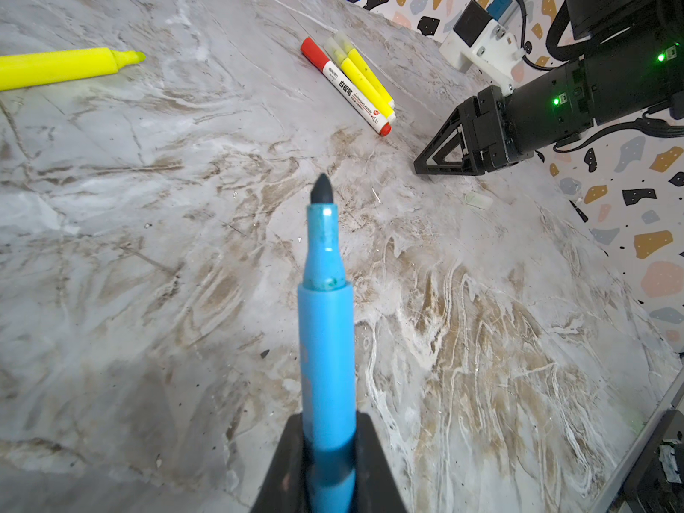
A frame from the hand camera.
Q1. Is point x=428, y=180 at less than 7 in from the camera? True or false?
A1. false

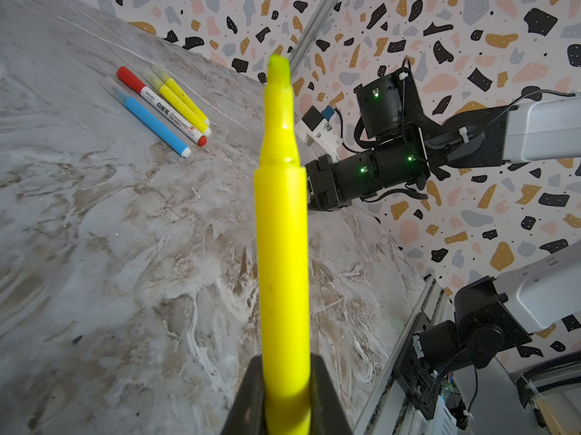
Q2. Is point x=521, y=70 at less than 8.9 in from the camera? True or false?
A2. false

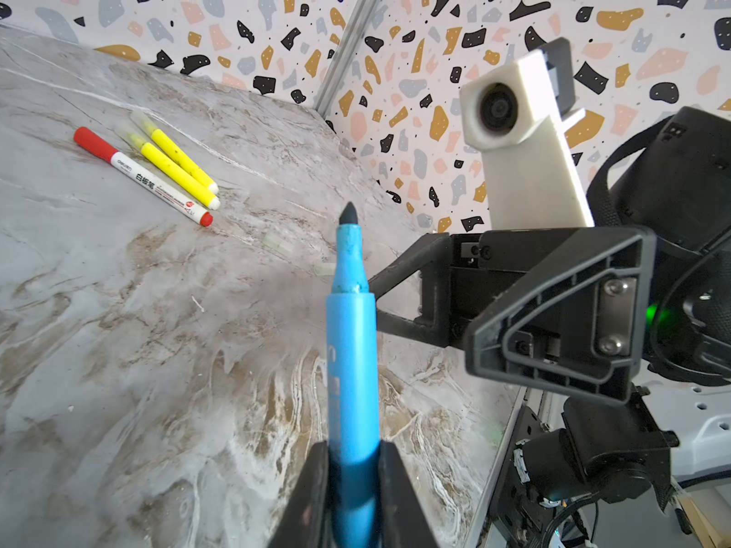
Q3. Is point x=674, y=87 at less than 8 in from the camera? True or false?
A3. false

